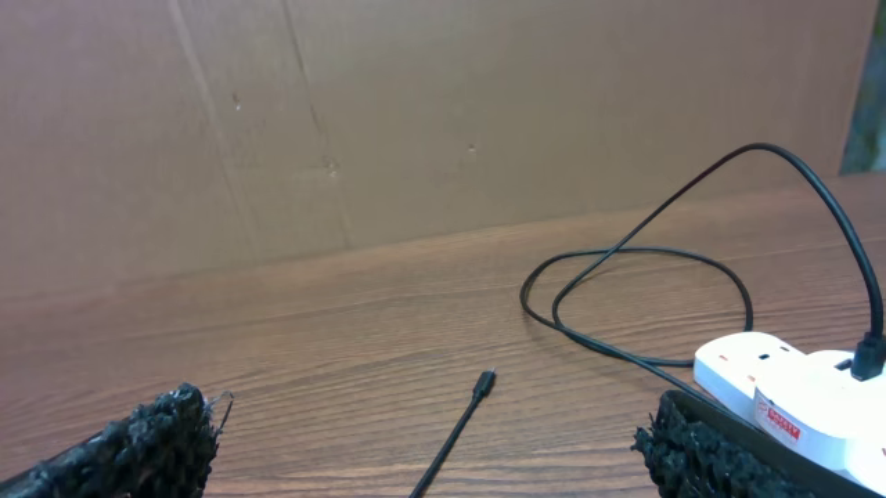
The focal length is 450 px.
The forward distance from the fingertips along the gripper's pointing direction to the white adapter located at column 789, row 389 is 12 cm.
The side of the gripper that the white adapter located at column 789, row 389 is on is the right.
